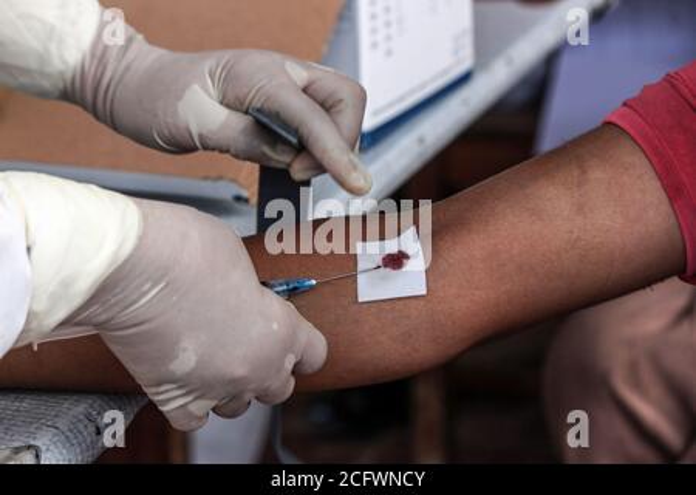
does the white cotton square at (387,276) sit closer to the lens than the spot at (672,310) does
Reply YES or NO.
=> YES.
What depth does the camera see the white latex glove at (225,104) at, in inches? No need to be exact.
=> 38 in.
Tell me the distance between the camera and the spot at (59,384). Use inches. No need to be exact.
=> 37 in.
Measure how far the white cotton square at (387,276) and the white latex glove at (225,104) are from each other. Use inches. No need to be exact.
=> 5 in.
